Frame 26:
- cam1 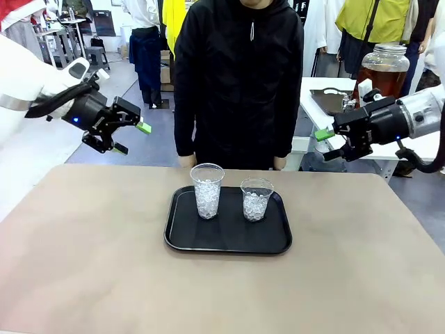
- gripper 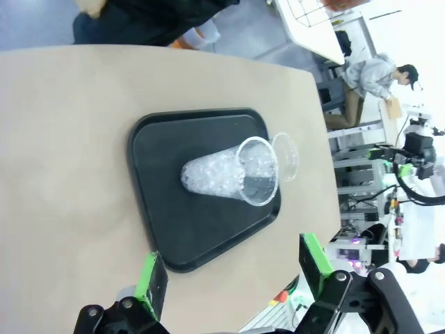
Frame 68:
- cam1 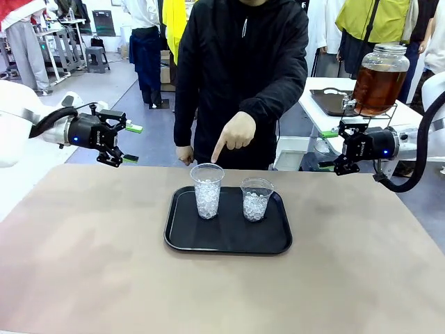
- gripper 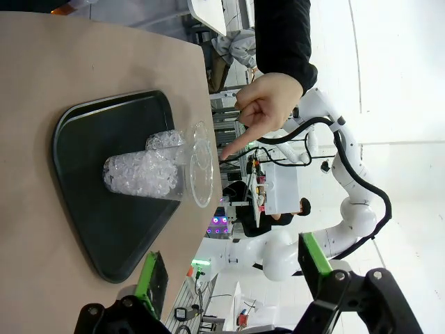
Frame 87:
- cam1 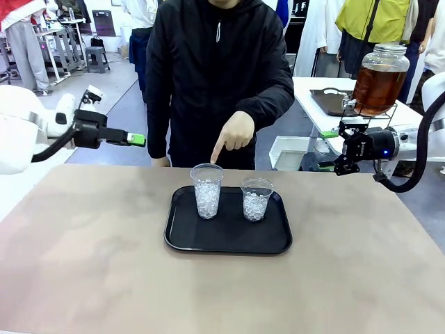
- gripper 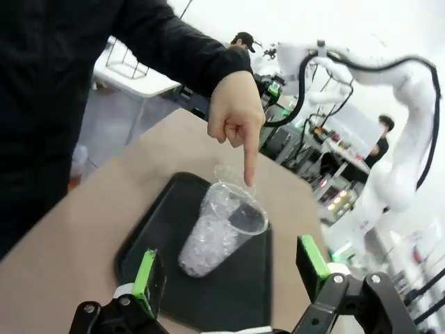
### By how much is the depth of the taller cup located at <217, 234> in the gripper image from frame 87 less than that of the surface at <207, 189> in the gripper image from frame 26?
6.5 cm

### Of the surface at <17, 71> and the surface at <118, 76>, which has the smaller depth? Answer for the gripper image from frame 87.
the surface at <17, 71>

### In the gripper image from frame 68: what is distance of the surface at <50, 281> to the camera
22.3 cm

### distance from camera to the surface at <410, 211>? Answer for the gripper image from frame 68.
323.5 cm

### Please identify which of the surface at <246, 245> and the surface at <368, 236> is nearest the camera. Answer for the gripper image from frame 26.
the surface at <246, 245>

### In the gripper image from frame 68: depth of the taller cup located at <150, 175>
31.3 cm

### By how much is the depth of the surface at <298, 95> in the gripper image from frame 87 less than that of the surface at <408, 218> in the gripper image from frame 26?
122.6 cm

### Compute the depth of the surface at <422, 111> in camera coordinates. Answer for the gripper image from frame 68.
305.8 cm

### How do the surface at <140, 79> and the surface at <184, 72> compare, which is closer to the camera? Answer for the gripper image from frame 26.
the surface at <140, 79>

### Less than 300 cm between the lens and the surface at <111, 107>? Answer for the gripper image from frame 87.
yes

